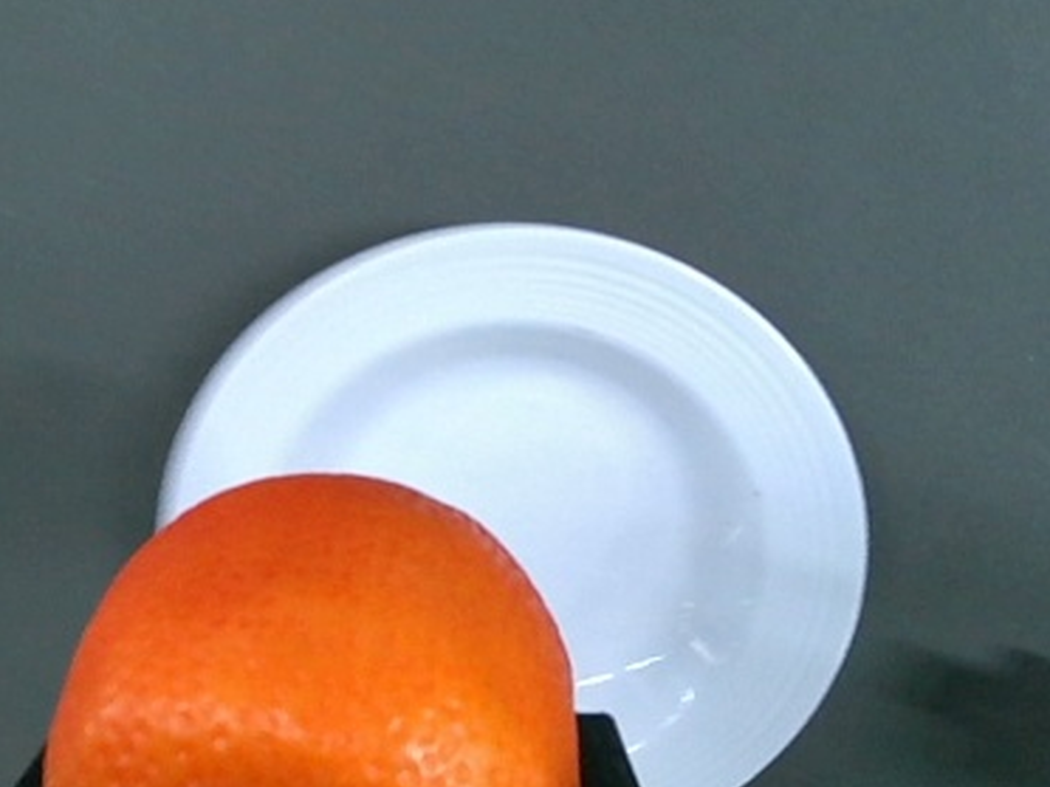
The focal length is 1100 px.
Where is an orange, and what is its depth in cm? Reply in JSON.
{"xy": [309, 765], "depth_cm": 11.4}
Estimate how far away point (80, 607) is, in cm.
39.4
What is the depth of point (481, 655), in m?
0.125
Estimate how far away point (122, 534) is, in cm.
38.5
